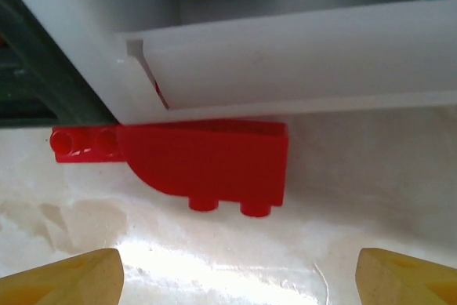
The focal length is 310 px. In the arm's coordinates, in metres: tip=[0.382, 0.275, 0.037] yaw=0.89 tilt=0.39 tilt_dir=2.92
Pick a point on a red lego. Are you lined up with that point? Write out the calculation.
Red lego: at (215, 163)
Where the gripper would land: (250, 233)
Gap right in the image ≈ -0.005 m
Gap up in the image ≈ 0.032 m
Image right, in the arm's axes = (cos(yaw), sin(yaw)) = (cos(0.89), sin(0.89)) = (0.629, 0.777)
Image up, in the arm's axes = (-sin(yaw), cos(yaw)) = (-0.777, 0.629)
Move = gap right × image right + gap up × image up = -0.005 × (0.629, 0.777) + 0.032 × (-0.777, 0.629) = (-0.028, 0.016) m
Goal = tip + move = (0.382, 0.275) + (-0.028, 0.016) = (0.354, 0.291) m
Distance to move = √((-0.028)² + 0.016²) = 0.032 m
Lined up (within 0.02 m)? 0.032 ≥ 0.02, so no
